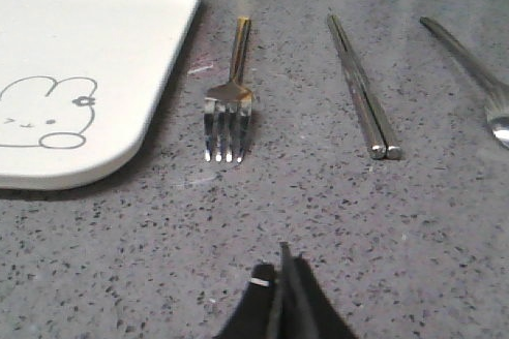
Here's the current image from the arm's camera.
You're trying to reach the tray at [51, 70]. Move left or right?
Left
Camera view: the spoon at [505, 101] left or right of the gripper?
Right
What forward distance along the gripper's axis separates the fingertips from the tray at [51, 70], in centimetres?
19.7 centimetres
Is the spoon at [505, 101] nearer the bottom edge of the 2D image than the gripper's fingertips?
No
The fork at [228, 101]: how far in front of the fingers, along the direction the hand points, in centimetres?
13.6 centimetres
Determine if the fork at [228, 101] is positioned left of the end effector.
Yes
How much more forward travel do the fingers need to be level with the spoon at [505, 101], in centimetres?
17.7 centimetres
